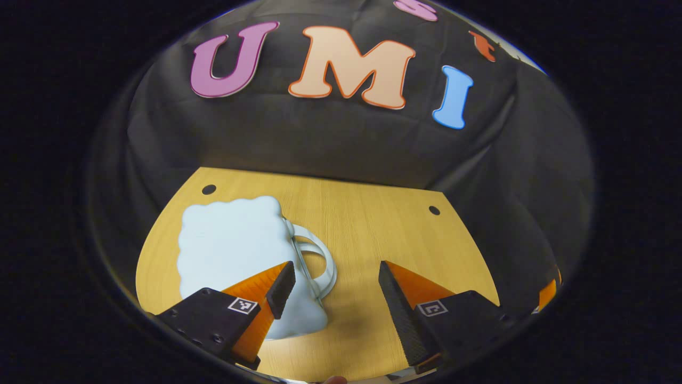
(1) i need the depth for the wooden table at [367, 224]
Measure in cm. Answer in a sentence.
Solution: Relative to the camera, the wooden table at [367, 224] sits at a depth of 50.6 cm.
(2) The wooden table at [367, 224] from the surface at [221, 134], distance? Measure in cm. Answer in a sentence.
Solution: The real-world distance between the wooden table at [367, 224] and the surface at [221, 134] is approximately 59.2 cm.
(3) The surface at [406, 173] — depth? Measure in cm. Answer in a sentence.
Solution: The distance between the lens and the surface at [406, 173] is 61.5 cm.
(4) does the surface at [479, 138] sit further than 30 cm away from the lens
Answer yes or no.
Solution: Yes
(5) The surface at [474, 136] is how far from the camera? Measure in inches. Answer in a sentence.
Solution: In camera coordinates, the surface at [474, 136] has a depth of 19.2 in.
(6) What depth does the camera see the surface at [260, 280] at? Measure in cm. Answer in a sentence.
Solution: In this image, the depth of the surface at [260, 280] is roughly 10.2 cm.
